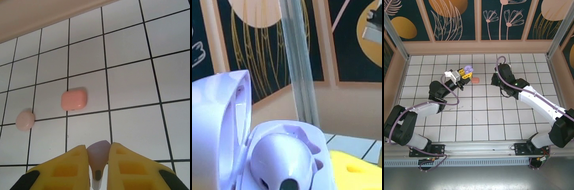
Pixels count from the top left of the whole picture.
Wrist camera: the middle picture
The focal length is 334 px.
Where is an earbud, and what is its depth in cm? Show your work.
Location: (283, 166)
Endpoints: (250, 157), (311, 178)
Apparent size = √((311 − 250)² + (178 − 157)²) = 65 px
True size ≈ 1.4 cm
Distance = focal length × true size ÷ apparent size = 334 × 1.4 ÷ 65 = 7.2 cm
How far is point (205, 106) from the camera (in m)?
0.069
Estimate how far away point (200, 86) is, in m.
0.079
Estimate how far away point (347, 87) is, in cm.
83.2
